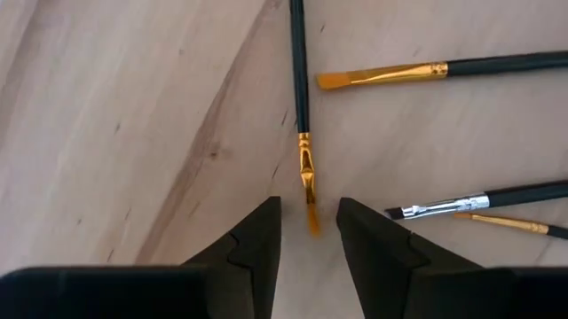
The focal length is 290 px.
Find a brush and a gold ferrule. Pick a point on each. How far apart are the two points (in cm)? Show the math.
Brush: at (543, 60), depth ≈ 9.5 cm
Gold ferrule: at (424, 71), depth ≈ 9.7 cm
Gap across the image ≈ 3.9 cm
Depth gap = 9.7 − 9.5 = 0.2 cm
Straight-line distance = √(gap across the image² + depth gap²) = √(3.9² + 0.2²) = 3.9 cm
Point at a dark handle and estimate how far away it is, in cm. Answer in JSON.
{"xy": [525, 62], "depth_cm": 9.5}
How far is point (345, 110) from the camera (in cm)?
10.1
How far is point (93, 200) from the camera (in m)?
0.107
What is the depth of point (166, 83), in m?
0.102
